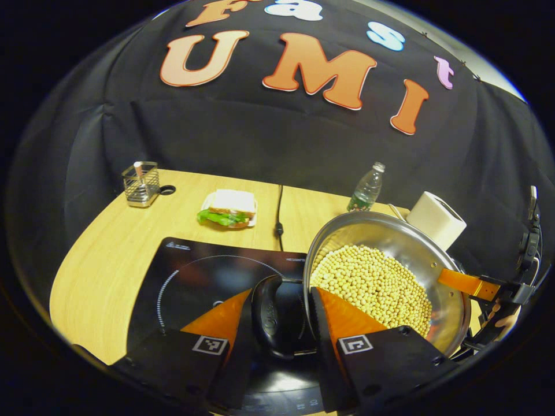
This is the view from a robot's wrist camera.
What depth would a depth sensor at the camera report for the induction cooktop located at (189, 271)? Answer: 235 millimetres
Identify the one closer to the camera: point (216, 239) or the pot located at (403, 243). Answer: the pot located at (403, 243)
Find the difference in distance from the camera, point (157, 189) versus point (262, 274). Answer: 177 millimetres
